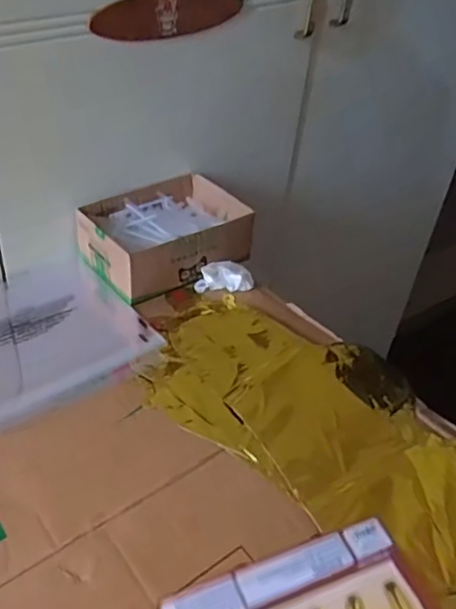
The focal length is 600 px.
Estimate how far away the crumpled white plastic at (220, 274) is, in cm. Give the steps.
Edges: (194, 284), (254, 284)
Actual size ≈ 7.2 cm
Apparent size = 254 − 194 = 60 px
Distance = focal length × actual size ÷ apparent size = 600 × 7.2 ÷ 60 = 72.0 cm
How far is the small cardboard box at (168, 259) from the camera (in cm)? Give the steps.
Edges: (86, 262), (250, 207)
Actual size ≈ 21.4 cm
Apparent size = √((250 − 86)² + (262 − 207)²) = 173 px
Distance = focal length × actual size ÷ apparent size = 600 × 21.4 ÷ 173 = 74.2 cm
